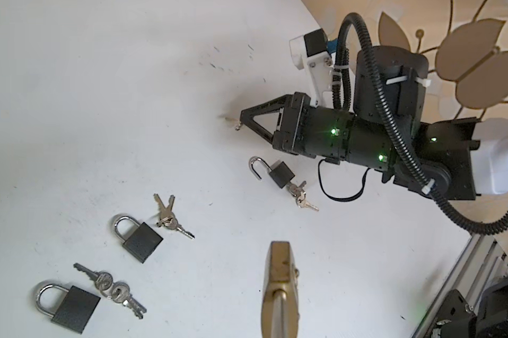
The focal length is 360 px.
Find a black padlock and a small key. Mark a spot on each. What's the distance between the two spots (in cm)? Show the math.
Black padlock: pixel (74, 311), depth: about 32.0 cm
Small key: pixel (120, 293), depth: about 35.2 cm
Offset across the image: about 2.7 cm
Depth offset = 35.2 - 32.0 = 3.2 cm
Distance = sqrt(offset across the image^2 + depth offset^2) = sqrt(2.7^2 + 3.2^2) = 4.2 cm
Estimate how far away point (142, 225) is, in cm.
38.5
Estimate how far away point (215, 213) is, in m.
0.446
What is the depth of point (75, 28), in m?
0.467
